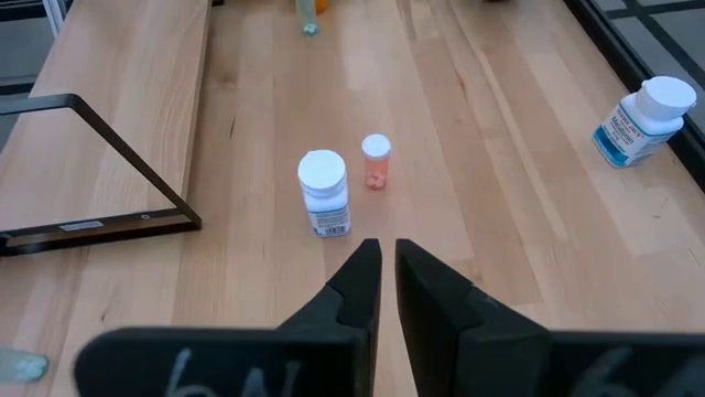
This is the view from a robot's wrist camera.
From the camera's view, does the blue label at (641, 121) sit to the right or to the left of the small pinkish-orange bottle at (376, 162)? right
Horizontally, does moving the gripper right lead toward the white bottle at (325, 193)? nope
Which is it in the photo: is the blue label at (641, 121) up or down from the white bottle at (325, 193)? up
